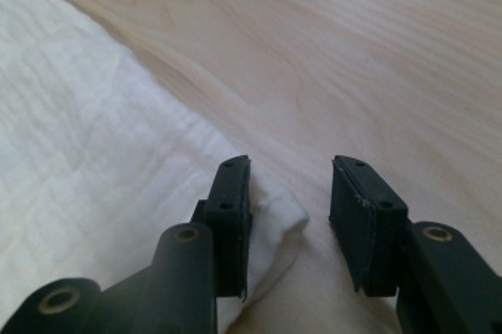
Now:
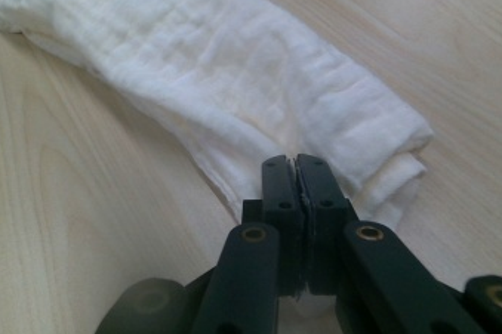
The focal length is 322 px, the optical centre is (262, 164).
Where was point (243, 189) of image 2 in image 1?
hidden
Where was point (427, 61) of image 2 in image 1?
[269, 126]
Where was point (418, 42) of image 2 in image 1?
[261, 105]
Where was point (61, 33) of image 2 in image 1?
out of view
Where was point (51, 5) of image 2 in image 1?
out of view
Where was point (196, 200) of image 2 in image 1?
hidden
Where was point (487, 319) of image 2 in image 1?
on the gripper
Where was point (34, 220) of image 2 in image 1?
out of view
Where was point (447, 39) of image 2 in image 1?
[290, 98]
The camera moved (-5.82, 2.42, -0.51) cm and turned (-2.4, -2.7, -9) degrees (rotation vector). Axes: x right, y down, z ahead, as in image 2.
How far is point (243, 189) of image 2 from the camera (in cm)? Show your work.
In image 1: hidden, so can't triangulate
Depth by eye ≈ 10.1 cm
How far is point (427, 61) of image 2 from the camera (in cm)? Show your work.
In image 1: (269, 126)
Lens distortion: small
Without the rotation = (269, 126) rotated by (2.4, 2.7, 9) degrees = (291, 115)
Disparity in x = 291 - 427 = -136 px
Pixels from centre = 291 - 262 = 29 px
Depth = (focal length × move right - pixels from centre × move ahead) / disparity = (322 × (-5.82) - 29 × (-0.51)) / (-136) = (-1874.04 - (-14.79)) / (-136) = -1859.25 / (-136) = 13.7 cm
